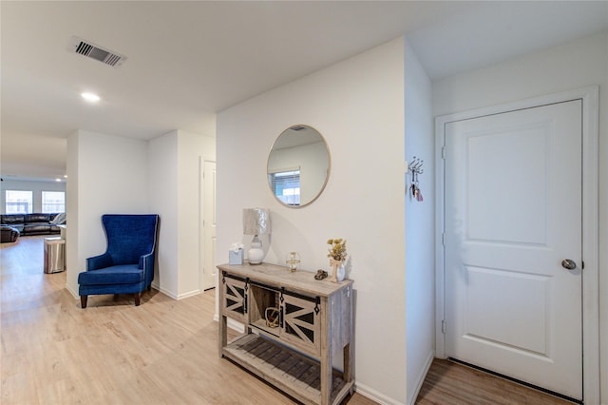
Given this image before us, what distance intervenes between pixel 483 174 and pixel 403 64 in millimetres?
1110

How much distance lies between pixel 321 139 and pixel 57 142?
493 cm

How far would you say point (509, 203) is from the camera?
194 centimetres

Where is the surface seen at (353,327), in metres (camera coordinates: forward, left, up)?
(1.83, -0.36, -0.90)

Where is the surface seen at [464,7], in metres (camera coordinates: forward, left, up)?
(1.41, -0.88, 1.08)

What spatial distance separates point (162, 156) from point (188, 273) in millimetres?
1814

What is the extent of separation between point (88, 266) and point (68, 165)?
1.69m

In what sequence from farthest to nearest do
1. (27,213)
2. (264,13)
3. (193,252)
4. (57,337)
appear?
(27,213) → (193,252) → (57,337) → (264,13)

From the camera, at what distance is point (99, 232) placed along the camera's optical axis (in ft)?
12.3

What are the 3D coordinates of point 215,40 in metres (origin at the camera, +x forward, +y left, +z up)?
(1.68, 0.58, 1.07)

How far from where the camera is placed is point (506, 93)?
1935mm

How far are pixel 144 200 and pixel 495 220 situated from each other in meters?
4.71

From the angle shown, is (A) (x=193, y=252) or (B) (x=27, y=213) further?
(B) (x=27, y=213)

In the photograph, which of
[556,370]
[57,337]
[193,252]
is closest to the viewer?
[556,370]

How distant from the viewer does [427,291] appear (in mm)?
2064

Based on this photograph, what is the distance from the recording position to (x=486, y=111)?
2.01 metres

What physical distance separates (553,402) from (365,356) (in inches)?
50.1

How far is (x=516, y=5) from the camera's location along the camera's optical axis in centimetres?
140

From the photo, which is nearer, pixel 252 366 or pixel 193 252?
pixel 252 366

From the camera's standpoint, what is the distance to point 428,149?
7.02ft

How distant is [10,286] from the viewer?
13.3 ft

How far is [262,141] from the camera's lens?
248 centimetres

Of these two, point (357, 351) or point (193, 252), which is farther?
point (193, 252)
